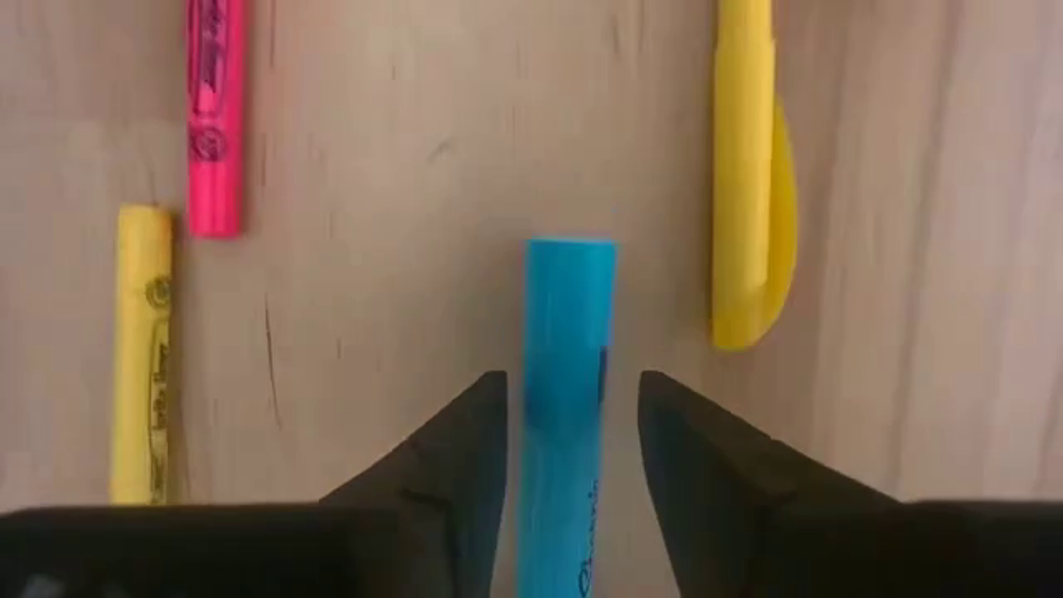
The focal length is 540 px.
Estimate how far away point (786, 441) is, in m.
0.127
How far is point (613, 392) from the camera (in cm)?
12.3
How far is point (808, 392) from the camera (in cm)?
12.6
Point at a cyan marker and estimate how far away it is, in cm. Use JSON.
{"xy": [570, 316], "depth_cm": 9.7}
